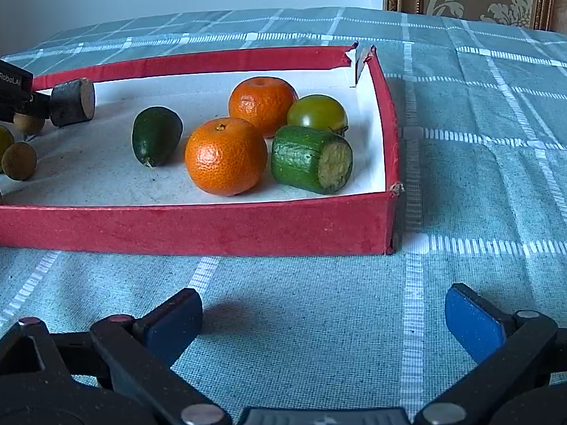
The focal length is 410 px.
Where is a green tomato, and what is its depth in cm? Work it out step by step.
Location: (318, 113)
Edge pixels: (291, 107), (347, 117)
Apparent span = √((347 − 291)² + (117 − 107)²) = 57 px
Physical span ≈ 3.3 cm
Depth = focal length × physical span ÷ apparent span = 410 × 3.3 ÷ 57 = 23.7 cm
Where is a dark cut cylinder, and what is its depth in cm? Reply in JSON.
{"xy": [72, 102], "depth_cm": 25.3}
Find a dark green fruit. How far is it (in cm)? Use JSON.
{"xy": [157, 136], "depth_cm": 22.2}
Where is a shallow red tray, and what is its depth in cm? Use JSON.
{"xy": [152, 228], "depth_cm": 16.2}
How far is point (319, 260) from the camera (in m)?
0.175
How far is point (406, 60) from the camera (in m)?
0.383
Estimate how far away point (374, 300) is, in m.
0.158
